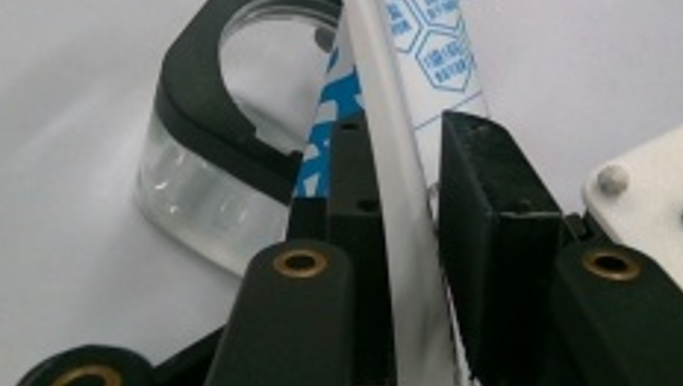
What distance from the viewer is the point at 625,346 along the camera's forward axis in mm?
60

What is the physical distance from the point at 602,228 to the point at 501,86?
0.705ft

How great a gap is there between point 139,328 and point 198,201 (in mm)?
49

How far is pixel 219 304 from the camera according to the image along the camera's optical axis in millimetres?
228

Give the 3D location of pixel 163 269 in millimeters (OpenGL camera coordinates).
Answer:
(-62, -26, -225)

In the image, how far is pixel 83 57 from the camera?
0.817 feet

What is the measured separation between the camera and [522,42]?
34.7 cm

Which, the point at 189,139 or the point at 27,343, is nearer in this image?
the point at 189,139

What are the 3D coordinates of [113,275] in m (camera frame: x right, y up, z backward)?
(-0.077, -0.028, -0.218)

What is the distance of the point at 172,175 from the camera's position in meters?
0.197

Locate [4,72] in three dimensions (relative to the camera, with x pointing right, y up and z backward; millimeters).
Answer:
(-125, 45, -234)

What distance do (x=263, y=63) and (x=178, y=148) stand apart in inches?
4.46

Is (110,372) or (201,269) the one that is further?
(201,269)

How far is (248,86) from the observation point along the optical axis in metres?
0.273

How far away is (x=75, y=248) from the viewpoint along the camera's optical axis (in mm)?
217

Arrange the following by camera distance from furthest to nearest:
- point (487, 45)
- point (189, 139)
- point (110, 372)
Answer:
point (487, 45) → point (189, 139) → point (110, 372)

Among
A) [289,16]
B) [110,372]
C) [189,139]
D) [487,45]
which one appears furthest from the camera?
[487,45]

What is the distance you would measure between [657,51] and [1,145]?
1.205 ft

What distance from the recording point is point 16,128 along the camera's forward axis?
0.227 m

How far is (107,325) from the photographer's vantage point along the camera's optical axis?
211mm

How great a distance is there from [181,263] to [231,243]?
0.023 metres

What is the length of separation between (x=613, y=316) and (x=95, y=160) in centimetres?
20.7

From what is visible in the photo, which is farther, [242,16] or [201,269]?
[201,269]
